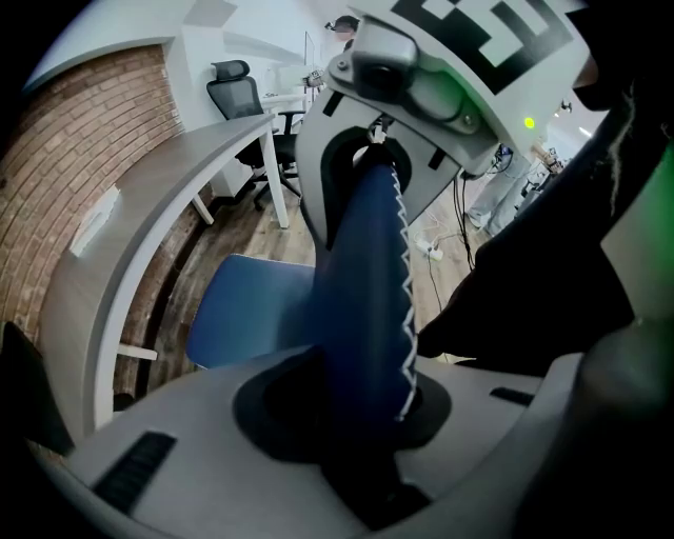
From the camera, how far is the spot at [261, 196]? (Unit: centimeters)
118.1
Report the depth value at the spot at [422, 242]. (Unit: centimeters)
112.1
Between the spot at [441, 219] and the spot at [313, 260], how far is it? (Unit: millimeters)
1250
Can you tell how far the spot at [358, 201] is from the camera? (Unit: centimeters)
10.5
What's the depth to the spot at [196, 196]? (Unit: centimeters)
88.0
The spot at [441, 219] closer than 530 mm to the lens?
No
